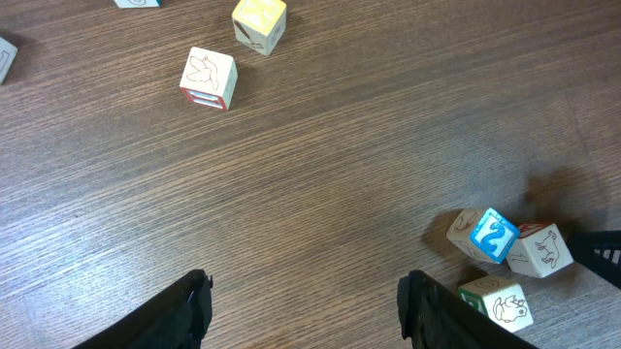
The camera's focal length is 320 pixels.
Where do I need to move, side to side and up and down, to be pointing at the yellowish cube seen at (259, 15)?
Left: 1.4 in, up: 3.0 in.
What's the offset between my fingertips and the pale cube seen at (210, 73), per axis of my own frame?
Left: 2.7 in, up: 1.6 in, forward: 5.9 in.
what sideways move puts the gripper in line with the blue-faced cube seen at (481, 233)?
Right: 4.7 in.
How far must you still advance to be level with the blue-faced cube seen at (481, 233)?
4.2 in.
